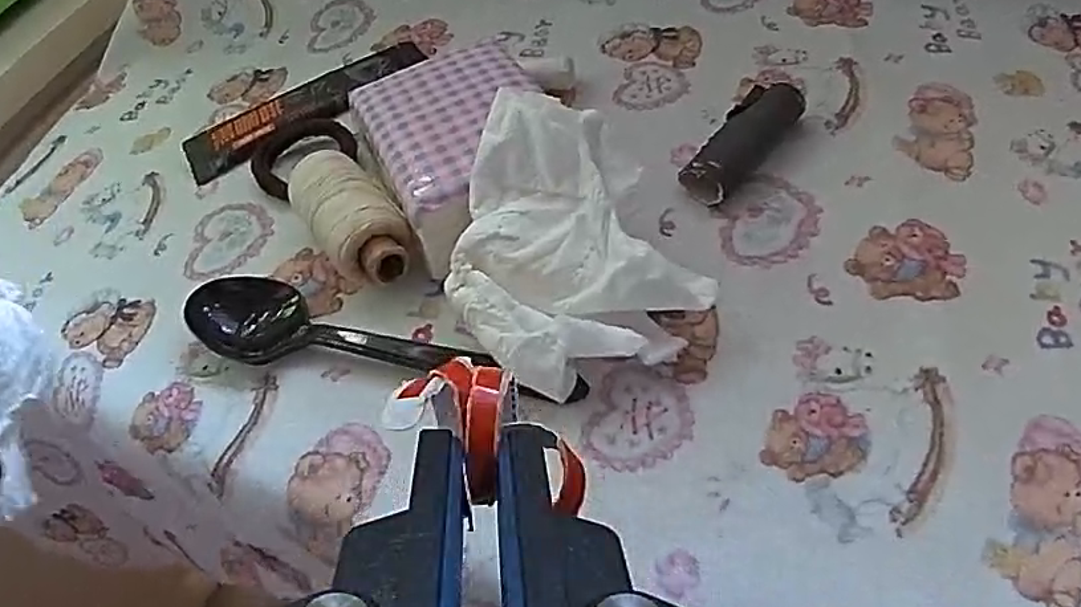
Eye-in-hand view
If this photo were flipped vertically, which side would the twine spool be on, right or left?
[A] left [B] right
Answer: [A]
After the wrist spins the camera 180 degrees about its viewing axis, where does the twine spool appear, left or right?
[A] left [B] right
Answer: [B]
